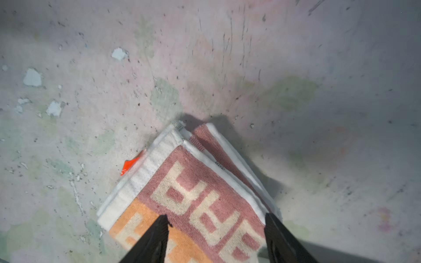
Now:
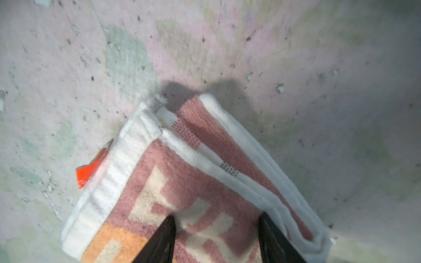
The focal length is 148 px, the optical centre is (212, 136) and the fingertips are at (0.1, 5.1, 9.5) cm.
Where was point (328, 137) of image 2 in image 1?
[276, 155]
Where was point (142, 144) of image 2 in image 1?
[171, 147]
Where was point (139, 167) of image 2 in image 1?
[166, 161]
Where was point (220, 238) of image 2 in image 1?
[211, 211]
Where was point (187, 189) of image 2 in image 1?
[195, 174]
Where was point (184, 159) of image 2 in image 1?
[194, 156]
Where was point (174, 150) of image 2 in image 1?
[189, 151]
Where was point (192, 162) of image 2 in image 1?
[199, 158]
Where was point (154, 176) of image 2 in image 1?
[174, 167]
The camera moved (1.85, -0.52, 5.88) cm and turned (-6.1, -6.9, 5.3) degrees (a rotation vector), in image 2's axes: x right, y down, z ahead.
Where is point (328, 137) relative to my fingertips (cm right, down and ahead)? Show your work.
Match in image 1: (276, 155)
Lens distortion: small
Corrected for the turn = (276, 155) rotated by (6.1, 6.9, -5.3) degrees = (299, 133)
Shift in x = 299 − 328 = -29 px
Pixels from centre = 299 − 212 = 87 px
Depth = (focal length × move right − pixels from centre × move ahead) ÷ shift = (148 × 1.85 − 87 × 5.88) ÷ (-29) = (273.8 − 511.56) ÷ (-29) = -237.76 ÷ (-29) = 8.2 cm
Right of the camera = (x − centre x) × depth ÷ focal length = (328 − 212) × 8.2 ÷ 148 = 6.4 cm
Down from the camera = (y − centre y) × depth ÷ focal length = (137 − 136) × 8.2 ÷ 148 = 0.1 cm
From the fingertips = (right, down, depth) − fingertips = (6.4, 0.1, 8.2) − (0.1, 5.1, 9.5) = (6.3, -5.0, -1.3) cm
Is that point where the fingertips would close? no
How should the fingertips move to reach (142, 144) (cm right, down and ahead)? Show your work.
Match in image 1: (171, 147)
Lens distortion: small
Corrected for the turn = (171, 147) rotated by (6.1, 6.9, -5.3) degrees = (190, 134)
Shift in x = 190 − 142 = 48 px
Pixels from centre = 190 − 212 = -22 px
Depth = (focal length × move right − pixels from centre × move ahead) ÷ shift = (148 × 1.85 − (-22) × 5.88) ÷ 48 = (273.8 − (-129.36)) ÷ 48 = 403.16 ÷ 48 = 8.4 cm
Right of the camera = (x − centre x) × depth ÷ focal length = (142 − 212) × 8.4 ÷ 148 = -4.0 cm
Down from the camera = (y − centre y) × depth ÷ focal length = (144 − 136) × 8.4 ÷ 148 = 0.5 cm
From the fingertips = (right, down, depth) − fingertips = (-4.0, 0.5, 8.4) − (0.1, 5.1, 9.5) = (-4.1, -4.6, -1.1) cm
Is that point where the fingertips would close? no
